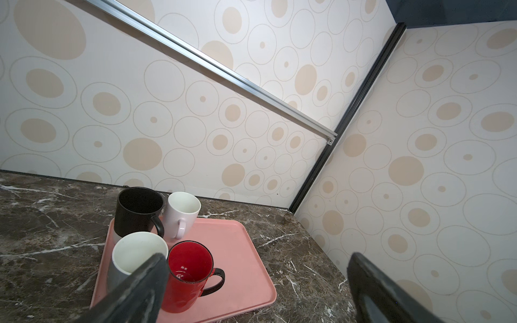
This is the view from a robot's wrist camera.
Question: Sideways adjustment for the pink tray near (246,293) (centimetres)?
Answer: 2.3 centimetres left to line up with the pink tray near (246,293).

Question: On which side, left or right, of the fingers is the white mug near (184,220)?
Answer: Left for the white mug near (184,220).

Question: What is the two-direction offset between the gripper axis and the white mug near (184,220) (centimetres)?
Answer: To center the white mug near (184,220) on the tool axis, the gripper moves 16.9 centimetres left and 22.0 centimetres down.

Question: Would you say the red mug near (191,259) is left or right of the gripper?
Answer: The red mug near (191,259)? left.

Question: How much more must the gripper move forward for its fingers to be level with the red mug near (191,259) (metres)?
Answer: Around 0.194 metres to go.

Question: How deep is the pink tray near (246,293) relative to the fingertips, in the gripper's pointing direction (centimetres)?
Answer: Roughly 19.4 centimetres.

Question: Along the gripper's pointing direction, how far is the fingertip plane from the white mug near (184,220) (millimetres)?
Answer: Close to 258 millimetres.

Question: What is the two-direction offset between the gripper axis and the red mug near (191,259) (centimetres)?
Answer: The sideways and vertical offset from the gripper's axis to the red mug near (191,259) is 13.9 centimetres left and 26.3 centimetres down.

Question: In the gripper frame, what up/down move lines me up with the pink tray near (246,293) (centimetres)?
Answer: The up/down offset of the pink tray near (246,293) from the tool axis, in the gripper frame, is 37.9 centimetres down.

